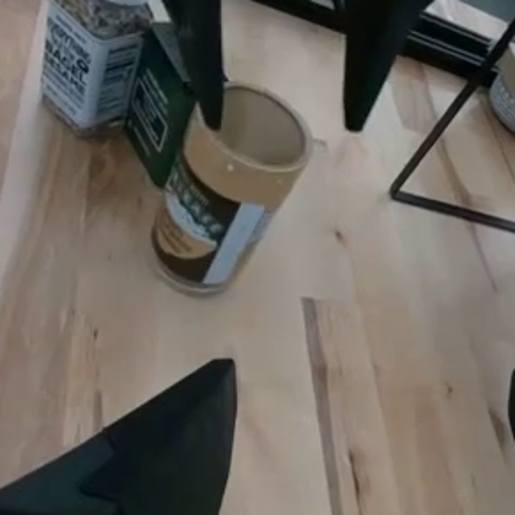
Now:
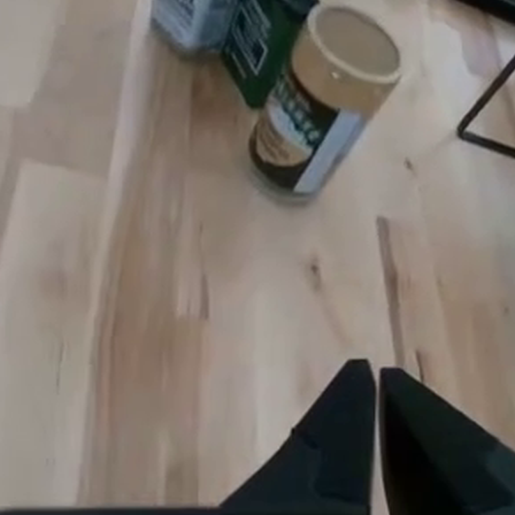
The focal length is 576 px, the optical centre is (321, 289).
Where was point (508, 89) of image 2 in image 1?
[444, 142]
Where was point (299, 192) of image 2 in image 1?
[209, 283]
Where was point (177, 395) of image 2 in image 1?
out of view
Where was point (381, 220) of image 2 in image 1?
[307, 301]
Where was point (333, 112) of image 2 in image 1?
[234, 204]
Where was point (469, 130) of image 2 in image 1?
[404, 189]
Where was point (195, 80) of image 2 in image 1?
[95, 158]
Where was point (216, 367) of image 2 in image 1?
hidden
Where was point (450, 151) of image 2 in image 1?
[384, 214]
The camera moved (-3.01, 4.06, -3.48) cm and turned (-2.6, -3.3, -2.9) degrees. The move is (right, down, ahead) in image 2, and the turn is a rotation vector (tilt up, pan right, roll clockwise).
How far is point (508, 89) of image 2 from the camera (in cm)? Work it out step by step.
Same point in image 1: (444, 142)
Lens distortion: small
Corrected for the turn = (444, 142) rotated by (2.6, 3.3, 2.9) degrees = (489, 119)
Parallax in y = 119 - 89 = 30 px
Pixels from centre = 119 - 289 = -170 px
Depth = (focal length * move down - pixels from centre * move ahead) / parallax = (576 * 4.06 - (-170) * (-3.48)) / 30 = (2338.56 - 591.6) / 30 = 1746.96 / 30 = 58.2 cm
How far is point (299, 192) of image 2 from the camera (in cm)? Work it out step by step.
Same point in image 1: (209, 283)
Lens distortion: small
Corrected for the turn = (209, 283) rotated by (2.6, 3.3, 2.9) degrees = (244, 252)
Parallax in y = 252 - 192 = 60 px
Pixels from centre = 252 - 289 = -37 px
Depth = (focal length * move down - pixels from centre * move ahead) / parallax = (576 * 4.06 - (-37) * (-3.48)) / 60 = (2338.56 - 128.76) / 60 = 2209.8 / 60 = 36.8 cm
